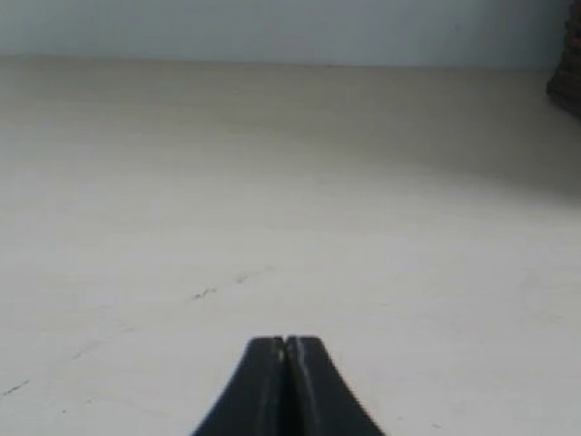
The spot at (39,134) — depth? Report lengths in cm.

52.9 cm.

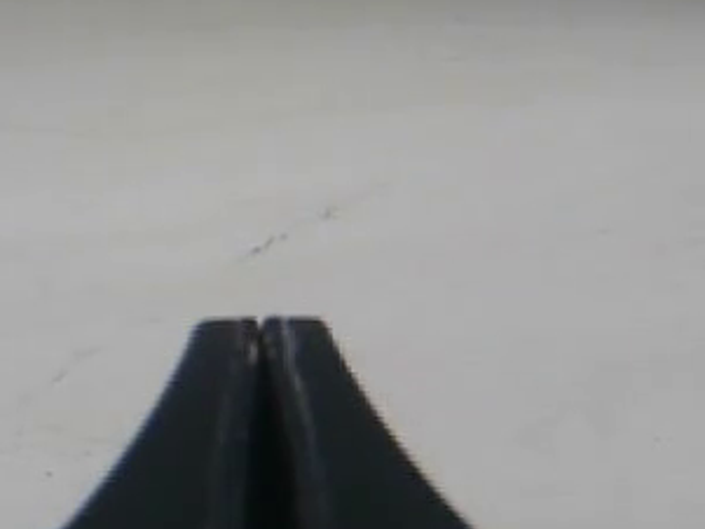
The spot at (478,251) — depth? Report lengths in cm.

37.4 cm.

